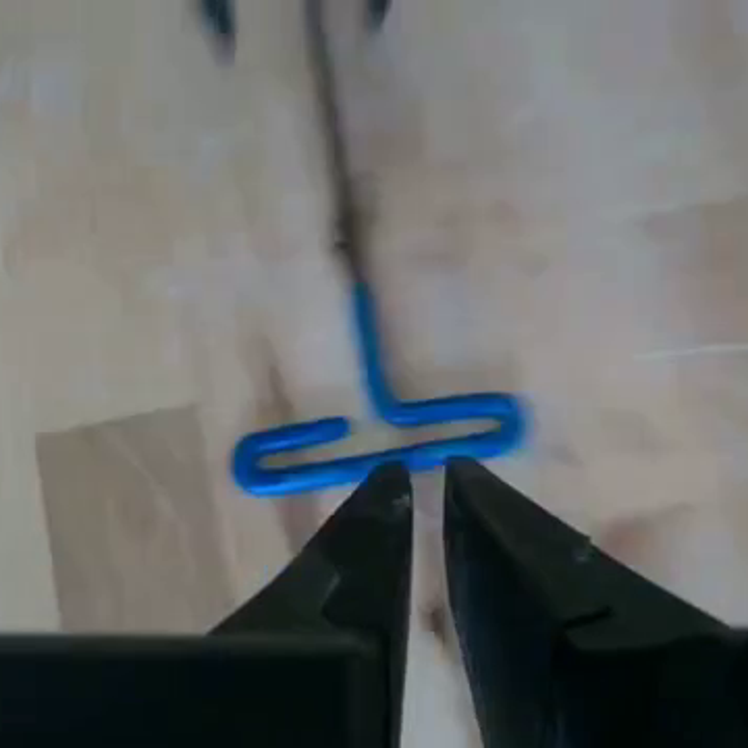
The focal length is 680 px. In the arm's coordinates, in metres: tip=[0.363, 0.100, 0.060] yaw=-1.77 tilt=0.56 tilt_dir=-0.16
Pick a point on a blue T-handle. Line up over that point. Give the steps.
Blue T-handle: at (485, 406)
Going straight down, the gripper lands at: (411, 495)
Offset right in the picture: about 0.020 m
Offset up in the picture: about 0.023 m
Picture right, in the arm's axes = (cos(yaw), sin(yaw)) = (cos(-1.77), sin(-1.77)) = (-0.198, -0.980)
Picture up, in the arm's axes = (-sin(yaw), cos(yaw)) = (0.980, -0.198)
Move = offset right * picture right + offset up * picture up = 0.020 * (-0.198, -0.980) + 0.023 * (0.980, -0.198) = (0.019, -0.024) m
Target = tip + move = (0.363, 0.100) + (0.019, -0.024) = (0.382, 0.076) m
Distance to move = sqrt(0.019^2 + (-0.024)^2) = 0.031 m
Lined up to begin with (within 0.02 m)? 0.031 >= 0.02, so no
